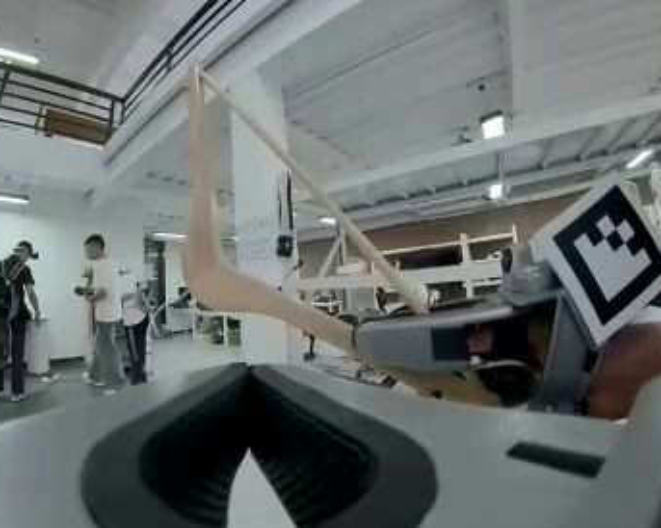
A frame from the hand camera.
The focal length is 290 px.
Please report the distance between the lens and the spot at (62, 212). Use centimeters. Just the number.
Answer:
302.0
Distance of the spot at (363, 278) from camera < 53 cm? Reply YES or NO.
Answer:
NO
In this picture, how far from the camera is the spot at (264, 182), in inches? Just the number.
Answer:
55.1
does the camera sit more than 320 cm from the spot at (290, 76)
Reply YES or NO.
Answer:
NO
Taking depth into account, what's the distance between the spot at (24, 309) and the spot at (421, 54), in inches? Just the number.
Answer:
164.2
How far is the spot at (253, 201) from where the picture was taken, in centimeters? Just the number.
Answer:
141.6
